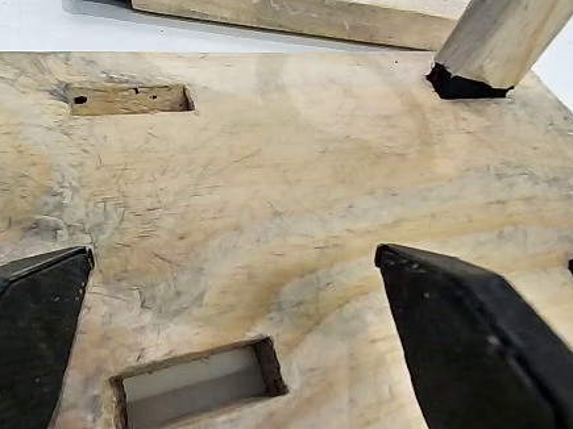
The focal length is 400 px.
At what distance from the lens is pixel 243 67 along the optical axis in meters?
0.147

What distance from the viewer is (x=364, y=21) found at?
0.215 m

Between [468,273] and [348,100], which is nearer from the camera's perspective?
[468,273]

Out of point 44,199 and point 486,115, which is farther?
point 486,115

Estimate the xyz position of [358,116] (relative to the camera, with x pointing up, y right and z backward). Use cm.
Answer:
(3.5, 2.5, -14.9)

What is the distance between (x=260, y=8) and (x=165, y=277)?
15.0 centimetres

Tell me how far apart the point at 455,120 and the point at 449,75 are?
0.021m

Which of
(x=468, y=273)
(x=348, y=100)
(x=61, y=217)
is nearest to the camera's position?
(x=468, y=273)

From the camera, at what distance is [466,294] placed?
0.070 metres

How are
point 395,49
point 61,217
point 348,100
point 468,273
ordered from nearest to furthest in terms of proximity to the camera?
1. point 468,273
2. point 61,217
3. point 348,100
4. point 395,49

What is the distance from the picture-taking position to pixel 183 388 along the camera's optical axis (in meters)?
0.088

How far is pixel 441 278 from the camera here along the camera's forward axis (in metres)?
0.077

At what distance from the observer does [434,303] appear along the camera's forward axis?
0.263 ft

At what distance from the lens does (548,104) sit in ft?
0.616

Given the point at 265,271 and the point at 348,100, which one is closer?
the point at 265,271

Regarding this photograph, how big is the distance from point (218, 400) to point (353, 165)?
84 millimetres

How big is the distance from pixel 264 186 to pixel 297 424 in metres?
0.064

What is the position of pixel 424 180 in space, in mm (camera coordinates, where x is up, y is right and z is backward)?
(11, 45, -141)

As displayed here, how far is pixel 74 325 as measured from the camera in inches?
3.34

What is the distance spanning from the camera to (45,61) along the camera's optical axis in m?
0.123

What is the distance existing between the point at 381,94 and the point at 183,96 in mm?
75

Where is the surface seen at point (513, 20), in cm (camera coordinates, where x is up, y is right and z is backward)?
(7.0, 8.1, -16.1)

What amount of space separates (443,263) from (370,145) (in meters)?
0.066
